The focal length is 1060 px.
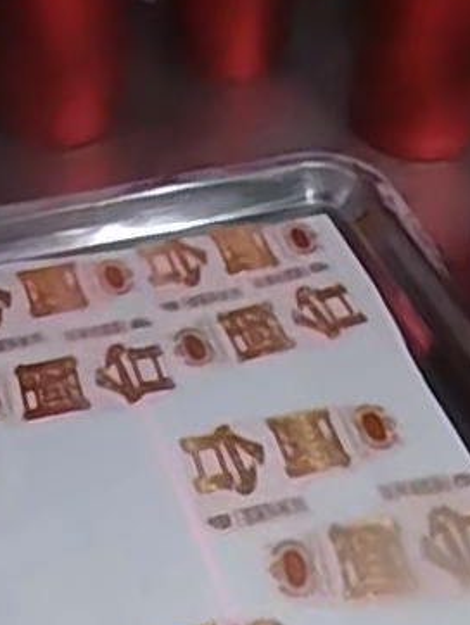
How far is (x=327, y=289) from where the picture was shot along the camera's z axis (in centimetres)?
50.1

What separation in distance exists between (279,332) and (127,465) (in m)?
0.100

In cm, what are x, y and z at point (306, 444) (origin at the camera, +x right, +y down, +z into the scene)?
(2.9, 5.3, 43.3)

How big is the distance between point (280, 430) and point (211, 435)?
28mm

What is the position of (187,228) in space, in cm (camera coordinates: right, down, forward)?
(-2.4, -4.2, 52.7)

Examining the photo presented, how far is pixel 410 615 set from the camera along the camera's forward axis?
1.240 feet

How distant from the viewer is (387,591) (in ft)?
1.264

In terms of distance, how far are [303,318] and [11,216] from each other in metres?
0.147

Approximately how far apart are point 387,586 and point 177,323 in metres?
0.155

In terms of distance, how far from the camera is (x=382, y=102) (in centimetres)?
60.3

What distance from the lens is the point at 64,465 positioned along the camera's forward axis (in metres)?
0.424

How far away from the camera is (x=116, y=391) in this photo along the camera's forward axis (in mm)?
449

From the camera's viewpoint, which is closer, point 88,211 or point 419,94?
point 88,211

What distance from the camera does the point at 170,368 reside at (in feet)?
1.511

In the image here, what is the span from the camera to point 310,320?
0.486m

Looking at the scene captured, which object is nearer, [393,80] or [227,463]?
[227,463]

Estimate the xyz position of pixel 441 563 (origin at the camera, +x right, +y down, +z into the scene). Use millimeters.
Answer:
(76, 92, 394)

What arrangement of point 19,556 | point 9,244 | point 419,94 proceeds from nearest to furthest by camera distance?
point 19,556
point 9,244
point 419,94

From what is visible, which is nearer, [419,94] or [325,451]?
[325,451]

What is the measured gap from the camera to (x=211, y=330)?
480 millimetres

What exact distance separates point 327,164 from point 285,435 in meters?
0.166

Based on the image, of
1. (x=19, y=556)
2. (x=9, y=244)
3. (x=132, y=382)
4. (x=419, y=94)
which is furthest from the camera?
(x=419, y=94)

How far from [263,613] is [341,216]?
22.5 cm
